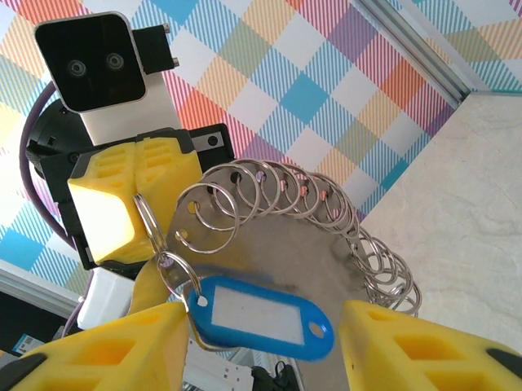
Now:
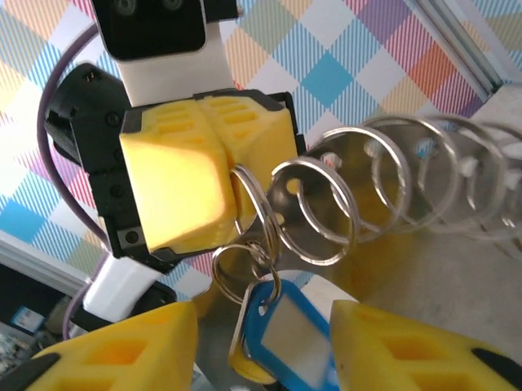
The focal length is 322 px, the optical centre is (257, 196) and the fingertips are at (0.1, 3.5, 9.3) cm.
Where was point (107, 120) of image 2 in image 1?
[69, 159]
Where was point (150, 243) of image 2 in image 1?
[95, 258]
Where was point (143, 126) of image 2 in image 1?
[87, 171]
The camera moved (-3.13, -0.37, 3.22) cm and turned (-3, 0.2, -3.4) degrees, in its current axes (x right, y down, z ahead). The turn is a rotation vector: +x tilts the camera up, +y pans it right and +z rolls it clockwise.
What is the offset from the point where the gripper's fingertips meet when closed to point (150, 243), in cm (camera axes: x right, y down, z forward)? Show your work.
In image 1: (95, 258)
Lens distortion: small
With the camera's turn undone = (95, 258) rotated by (3, -0.2, 3.4) degrees = (92, 231)
Parallax in x = 92 - 150 = -58 px
Pixels from centre = 92 - 257 = -165 px
Depth = (focal length * move right - pixels from centre * move ahead) / parallax = (322 * (-3.13) - (-165) * 3.22) / (-58) = (-1007.86 - (-531.3)) / (-58) = -476.56 / (-58) = 8.2 cm
Right of the camera = (x - centre x) * depth / focal length = (150 - 257) * 8.2 / 322 = -2.7 cm
Down from the camera = (y - centre y) * depth / focal length = (243 - 196) * 8.2 / 322 = 1.2 cm
Offset = (right, down, depth) - fingertips = (-2.7, 1.2, 8.2) - (0.1, 3.5, 9.3) = (-2.8, -2.3, -1.1) cm
Between the fingers? no
